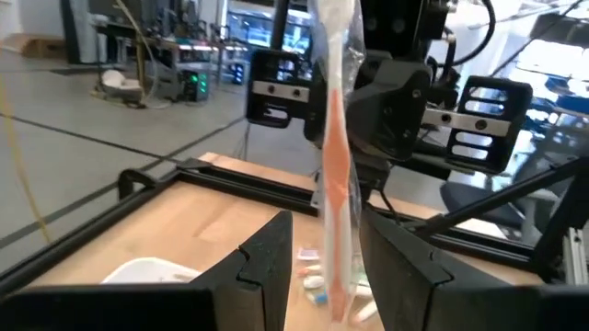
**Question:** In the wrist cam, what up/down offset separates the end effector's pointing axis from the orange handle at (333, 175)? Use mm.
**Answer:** Up by 9 millimetres

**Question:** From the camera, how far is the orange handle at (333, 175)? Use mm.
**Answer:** 129 millimetres

